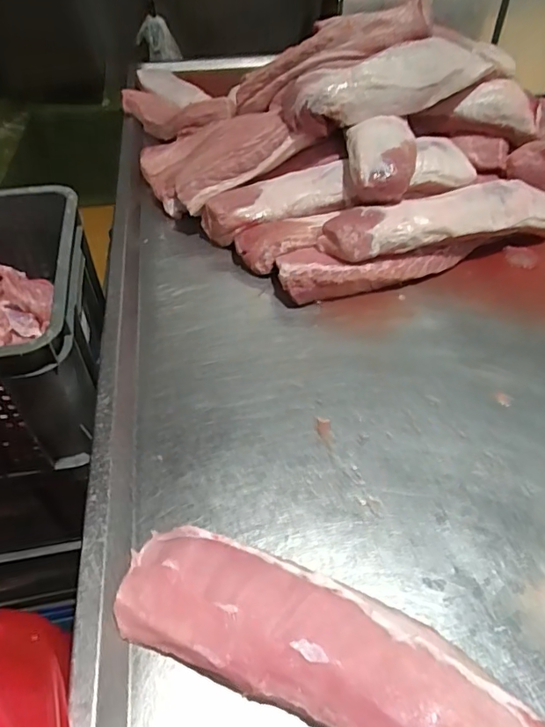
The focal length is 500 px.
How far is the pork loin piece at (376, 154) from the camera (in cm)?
92.2
